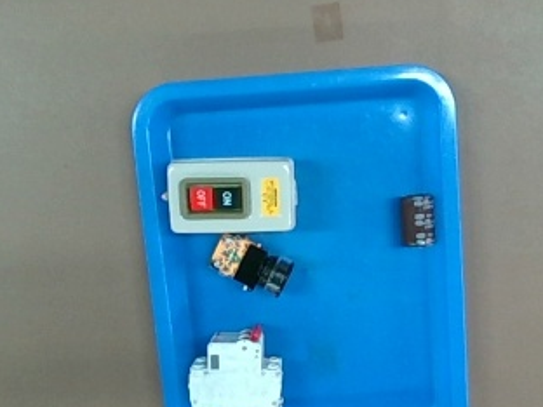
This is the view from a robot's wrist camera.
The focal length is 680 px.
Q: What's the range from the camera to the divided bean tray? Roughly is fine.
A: The camera can't see the divided bean tray from here.
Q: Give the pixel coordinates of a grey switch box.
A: (232, 197)
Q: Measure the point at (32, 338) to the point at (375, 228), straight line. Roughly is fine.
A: It comes to 13 inches.
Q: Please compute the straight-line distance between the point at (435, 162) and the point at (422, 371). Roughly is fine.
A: Around 7 inches, point to point.
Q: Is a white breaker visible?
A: Yes
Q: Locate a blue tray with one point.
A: (448, 273)
